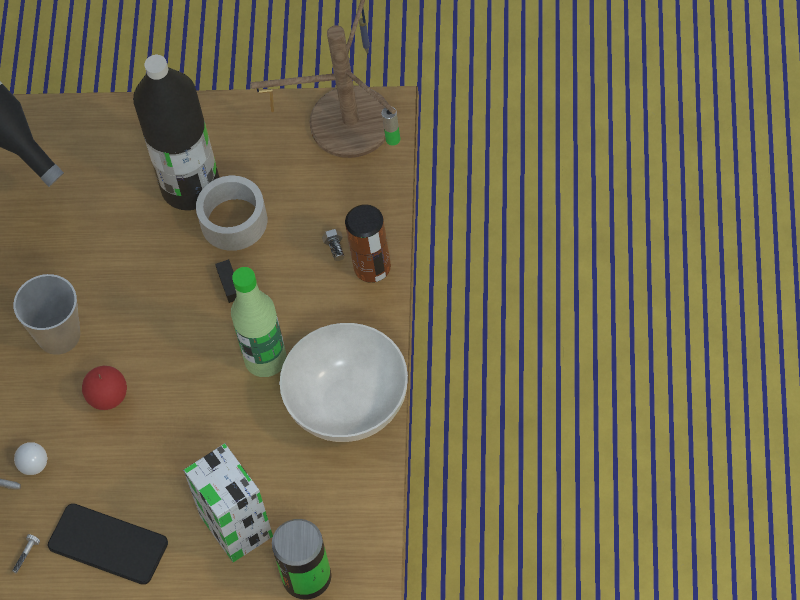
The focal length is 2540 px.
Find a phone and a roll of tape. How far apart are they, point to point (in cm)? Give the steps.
Phone: pixel (108, 543), depth ≈ 342.8 cm
Roll of tape: pixel (225, 193), depth ≈ 367.1 cm
Offset across the image ≈ 50.3 cm
Depth offset = 367.1 - 342.8 = 24.3 cm
Total distance = √(offset across the image² + depth offset²) = √(50.3² + 24.3²) = 55.9 cm
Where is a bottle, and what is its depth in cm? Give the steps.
Pixel: (256, 326)
Opposite edges: (234, 327), (276, 316)
Span in the image = √((276 - 234)² + (327 - 316)²) = 43 px
True span ≈ 5.9 cm
Depth = focal length × true span / span in the image = 2540 × 5.9 / 43 = 348.5 cm
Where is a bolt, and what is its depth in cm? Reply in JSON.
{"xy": [27, 549], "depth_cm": 342.8}
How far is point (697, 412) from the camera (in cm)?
413.2
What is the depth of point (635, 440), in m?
4.12
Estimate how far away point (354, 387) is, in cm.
351.8
